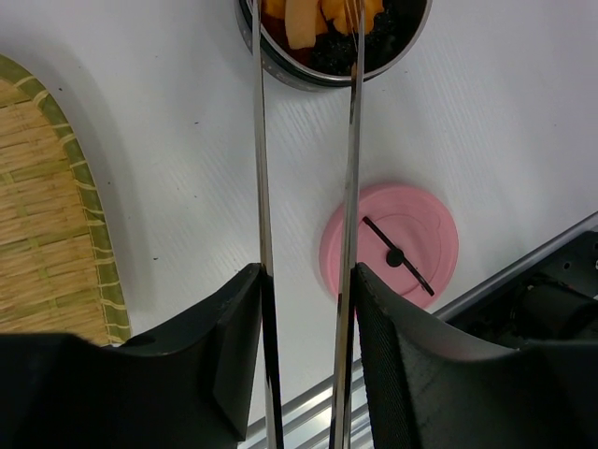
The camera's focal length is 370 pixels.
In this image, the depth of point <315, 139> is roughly 29 centimeters.
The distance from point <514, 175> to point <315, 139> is 20 centimeters.
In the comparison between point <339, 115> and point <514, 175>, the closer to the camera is point <339, 115>.
